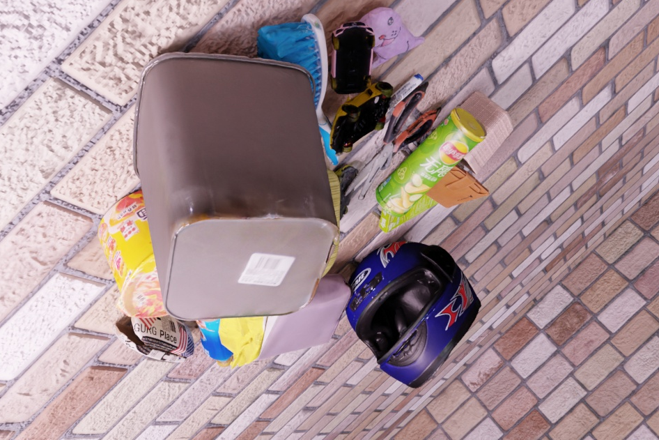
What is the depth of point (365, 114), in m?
0.877
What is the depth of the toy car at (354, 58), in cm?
82.2
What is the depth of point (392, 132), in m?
1.029
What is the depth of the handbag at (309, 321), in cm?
118.0
